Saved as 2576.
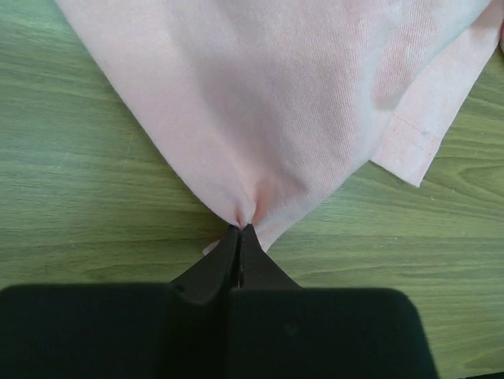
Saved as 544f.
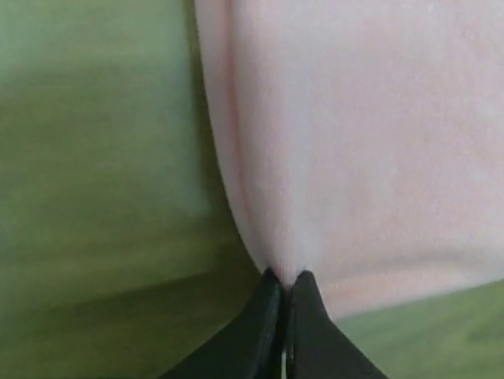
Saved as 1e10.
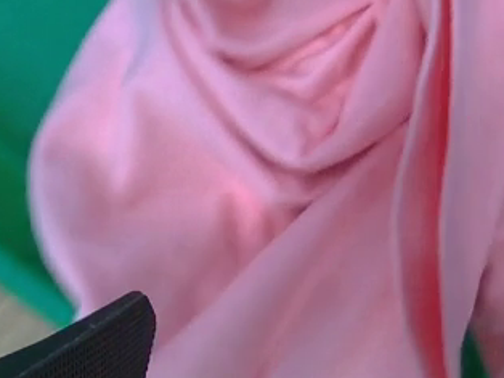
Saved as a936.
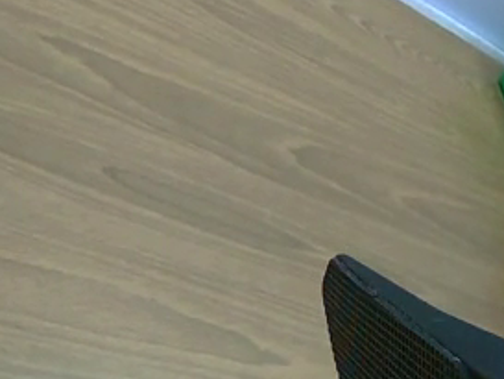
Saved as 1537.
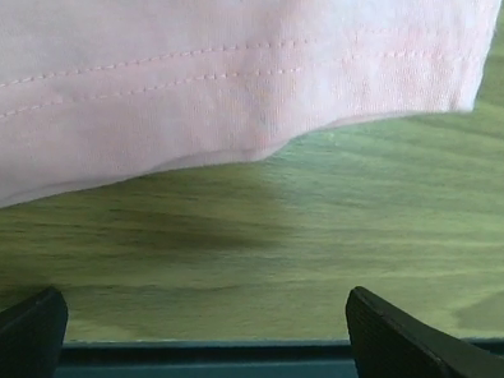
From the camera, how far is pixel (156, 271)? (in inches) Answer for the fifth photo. Measured from the camera, pixel (156, 271) is 6.0 in away.
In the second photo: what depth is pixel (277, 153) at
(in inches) The z-distance from the camera to pixel (277, 153) is 5.7 in.
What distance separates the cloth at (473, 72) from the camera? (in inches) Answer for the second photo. The camera is separated from the cloth at (473, 72) by 6.5 in.
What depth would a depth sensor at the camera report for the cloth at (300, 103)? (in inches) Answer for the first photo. Judging by eye, the cloth at (300, 103) is 5.1 in from the camera.
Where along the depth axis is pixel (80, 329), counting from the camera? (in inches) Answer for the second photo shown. The estimated depth of pixel (80, 329) from the camera is 5.7 in.
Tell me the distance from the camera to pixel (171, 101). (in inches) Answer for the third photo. Pixel (171, 101) appears at a camera distance of 8.0 in.
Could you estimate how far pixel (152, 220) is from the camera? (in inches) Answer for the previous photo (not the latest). The depth at pixel (152, 220) is 15.8 in.
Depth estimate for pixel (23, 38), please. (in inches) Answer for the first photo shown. In camera coordinates, pixel (23, 38) has a depth of 4.2 in.
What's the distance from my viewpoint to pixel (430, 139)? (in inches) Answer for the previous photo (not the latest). The depth of pixel (430, 139) is 24.8 in.
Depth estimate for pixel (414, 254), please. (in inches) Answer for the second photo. The distance from the camera to pixel (414, 254) is 6.5 in.
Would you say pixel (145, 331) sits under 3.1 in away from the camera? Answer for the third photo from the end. No.
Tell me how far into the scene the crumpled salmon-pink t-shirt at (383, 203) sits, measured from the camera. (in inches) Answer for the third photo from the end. The crumpled salmon-pink t-shirt at (383, 203) appears at a camera distance of 7.4 in.
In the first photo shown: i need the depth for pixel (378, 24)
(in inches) The camera is separated from pixel (378, 24) by 5.0 in.
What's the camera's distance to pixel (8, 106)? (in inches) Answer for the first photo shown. From where the picture was taken, pixel (8, 106) is about 4.4 in away.
